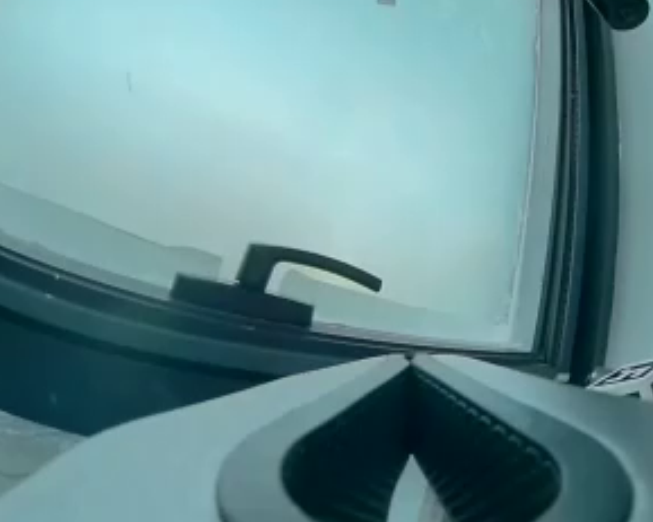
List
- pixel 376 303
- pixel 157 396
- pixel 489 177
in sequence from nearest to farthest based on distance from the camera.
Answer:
pixel 157 396 → pixel 376 303 → pixel 489 177

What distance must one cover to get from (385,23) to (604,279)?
18.50 inches

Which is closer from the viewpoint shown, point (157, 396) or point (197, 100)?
point (157, 396)

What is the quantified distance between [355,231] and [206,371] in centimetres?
19.9

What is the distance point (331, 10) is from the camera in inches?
13.08

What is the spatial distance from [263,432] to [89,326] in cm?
19.4

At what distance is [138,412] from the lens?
0.237 meters

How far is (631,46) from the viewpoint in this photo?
373 mm

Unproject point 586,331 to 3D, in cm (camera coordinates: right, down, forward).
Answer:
(35.7, 11.5, 40.2)

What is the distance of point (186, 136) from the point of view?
11.64 inches

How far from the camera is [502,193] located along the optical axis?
0.452 meters

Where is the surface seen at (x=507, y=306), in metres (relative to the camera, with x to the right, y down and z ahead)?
(0.264, 0.076, 0.469)

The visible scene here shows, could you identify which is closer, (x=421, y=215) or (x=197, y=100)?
(x=197, y=100)

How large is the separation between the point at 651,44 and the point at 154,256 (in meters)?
0.781

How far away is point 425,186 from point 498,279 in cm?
18.5

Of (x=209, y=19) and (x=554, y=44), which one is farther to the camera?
(x=554, y=44)

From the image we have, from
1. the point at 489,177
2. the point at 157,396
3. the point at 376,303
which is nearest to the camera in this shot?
the point at 157,396

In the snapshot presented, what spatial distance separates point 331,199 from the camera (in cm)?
35.3

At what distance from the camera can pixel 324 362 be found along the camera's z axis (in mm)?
280

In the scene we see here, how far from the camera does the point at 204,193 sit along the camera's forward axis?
30.7cm

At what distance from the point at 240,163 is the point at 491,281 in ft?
1.195

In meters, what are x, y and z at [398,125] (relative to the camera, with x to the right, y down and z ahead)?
(0.083, -0.161, 0.377)

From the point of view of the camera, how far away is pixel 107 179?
27.5 cm
